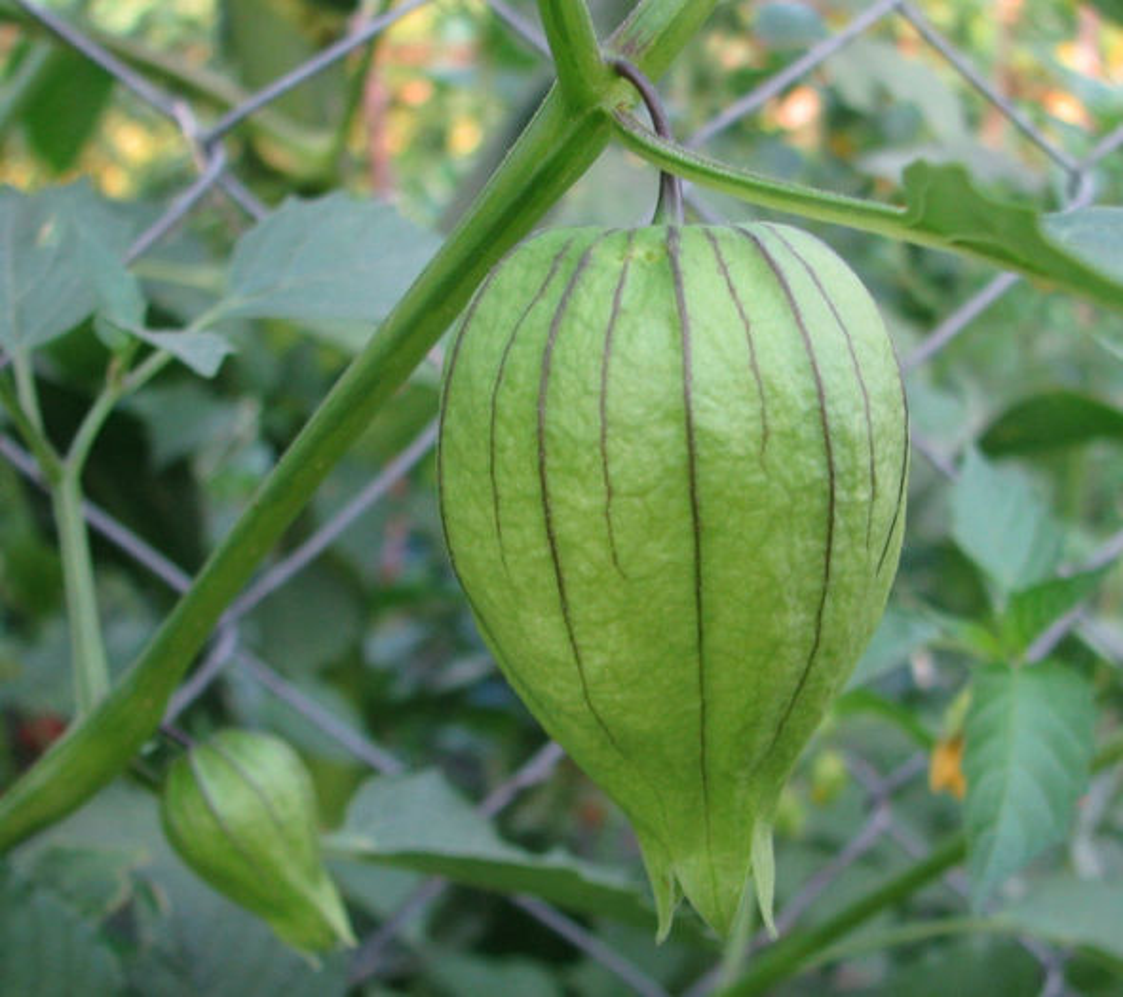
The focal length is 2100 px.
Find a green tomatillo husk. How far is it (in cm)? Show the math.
Pixel: (679, 515)
Endpoints: (656, 230), (719, 931)
Span in the image = sqrt((719 - 656)^2 + (931 - 230)^2) = 704 px
Actual span ≈ 5.0 cm
Depth = focal length * actual span / span in the image = 2100 * 5.0 / 704 = 14.9 cm
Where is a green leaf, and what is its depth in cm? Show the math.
Pixel: (472, 847)
Endpoints: (350, 809), (650, 912)
Span in the image = sqrt((650 - 350)^2 + (912 - 809)^2) = 317 px
Actual span ≈ 3.2 cm
Depth = focal length * actual span / span in the image = 2100 * 3.2 / 317 = 21.2 cm
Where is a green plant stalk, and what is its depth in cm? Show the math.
Pixel: (842, 923)
Endpoints: (719, 996), (966, 844)
Span in the image = sqrt((966 - 719)^2 + (996 - 844)^2) = 290 px
Actual span ≈ 3.2 cm
Depth = focal length * actual span / span in the image = 2100 * 3.2 / 290 = 23.2 cm
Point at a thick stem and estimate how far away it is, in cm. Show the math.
Pixel: (80, 597)
Endpoints: (67, 468), (92, 709)
Span in the image = sqrt((92 - 67)^2 + (709 - 468)^2) = 242 px
Actual span ≈ 2.2 cm
Depth = focal length * actual span / span in the image = 2100 * 2.2 / 242 = 19.1 cm
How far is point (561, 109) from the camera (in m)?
0.157
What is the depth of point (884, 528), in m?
0.153
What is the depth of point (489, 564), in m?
0.152
